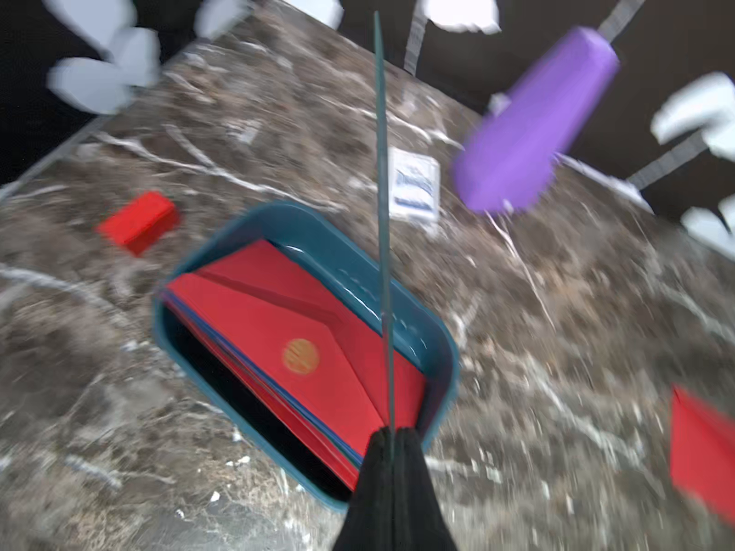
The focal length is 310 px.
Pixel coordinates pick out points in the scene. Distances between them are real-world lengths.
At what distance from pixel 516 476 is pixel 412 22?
594 mm

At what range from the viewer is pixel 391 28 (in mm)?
493

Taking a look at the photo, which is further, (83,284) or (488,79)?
(488,79)

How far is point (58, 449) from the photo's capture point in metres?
0.265

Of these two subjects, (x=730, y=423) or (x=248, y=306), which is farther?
(x=730, y=423)

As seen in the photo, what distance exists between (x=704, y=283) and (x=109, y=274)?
80.0cm

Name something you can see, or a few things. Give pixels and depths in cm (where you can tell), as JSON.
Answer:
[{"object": "dark green envelope", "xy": [382, 190]}, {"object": "teal storage box", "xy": [431, 344], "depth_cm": 30.8}, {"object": "red envelope", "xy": [288, 334], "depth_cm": 25.2}]

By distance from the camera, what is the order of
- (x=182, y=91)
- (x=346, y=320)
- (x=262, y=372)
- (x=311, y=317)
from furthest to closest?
(x=182, y=91), (x=346, y=320), (x=311, y=317), (x=262, y=372)

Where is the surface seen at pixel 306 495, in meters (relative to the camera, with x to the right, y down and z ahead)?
(-0.053, 0.181, 0.280)

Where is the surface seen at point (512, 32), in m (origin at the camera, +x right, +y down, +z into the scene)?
(0.211, -0.329, 0.426)

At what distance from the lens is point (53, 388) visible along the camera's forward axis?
0.278 meters

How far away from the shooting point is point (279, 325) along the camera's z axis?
10.01 inches

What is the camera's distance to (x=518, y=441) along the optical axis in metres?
0.327

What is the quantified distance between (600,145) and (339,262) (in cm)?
48.8

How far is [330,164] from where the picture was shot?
0.412 meters

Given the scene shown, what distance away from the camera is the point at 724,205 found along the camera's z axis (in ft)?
1.529

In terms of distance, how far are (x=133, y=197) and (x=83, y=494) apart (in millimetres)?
258

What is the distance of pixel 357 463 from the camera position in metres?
0.230
